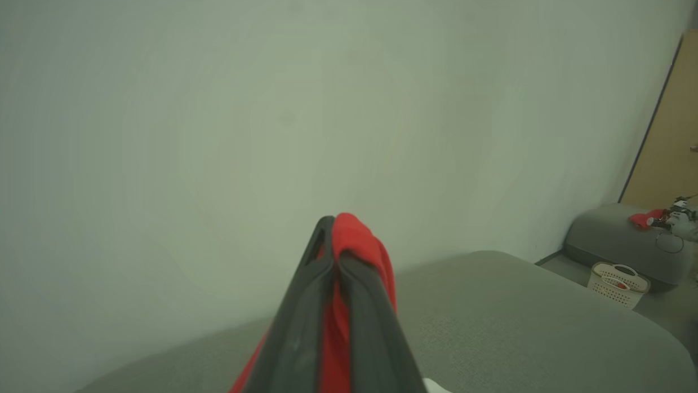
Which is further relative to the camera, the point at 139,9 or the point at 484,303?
the point at 484,303

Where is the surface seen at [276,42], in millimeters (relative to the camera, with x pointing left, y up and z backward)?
(87, 185, -342)

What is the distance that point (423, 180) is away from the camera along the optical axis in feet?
1.80

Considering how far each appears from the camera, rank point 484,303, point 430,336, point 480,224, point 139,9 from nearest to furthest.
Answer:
point 139,9
point 430,336
point 484,303
point 480,224

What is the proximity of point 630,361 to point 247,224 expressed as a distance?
2.016 ft

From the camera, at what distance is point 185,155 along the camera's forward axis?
1.114 feet

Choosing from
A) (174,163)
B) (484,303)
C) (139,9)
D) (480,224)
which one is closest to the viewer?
(139,9)

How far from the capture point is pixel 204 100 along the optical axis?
0.33m

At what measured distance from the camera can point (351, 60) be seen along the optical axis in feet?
1.29

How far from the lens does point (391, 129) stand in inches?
18.42

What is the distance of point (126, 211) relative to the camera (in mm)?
329

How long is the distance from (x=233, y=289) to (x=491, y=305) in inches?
17.95

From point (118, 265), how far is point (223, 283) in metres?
0.14

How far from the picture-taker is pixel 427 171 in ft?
1.78

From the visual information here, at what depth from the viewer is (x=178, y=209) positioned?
357 mm

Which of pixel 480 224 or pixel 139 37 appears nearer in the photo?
pixel 139 37

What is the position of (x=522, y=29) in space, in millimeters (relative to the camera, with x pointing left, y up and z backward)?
(-338, 325, -547)

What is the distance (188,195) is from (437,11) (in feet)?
1.46

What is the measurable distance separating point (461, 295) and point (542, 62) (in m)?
0.55

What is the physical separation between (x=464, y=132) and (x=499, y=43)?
0.17 meters

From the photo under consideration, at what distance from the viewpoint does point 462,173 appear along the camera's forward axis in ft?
1.96

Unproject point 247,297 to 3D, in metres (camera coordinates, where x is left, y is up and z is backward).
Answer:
(0.172, -0.170, -0.452)

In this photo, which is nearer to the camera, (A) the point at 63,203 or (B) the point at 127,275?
(A) the point at 63,203
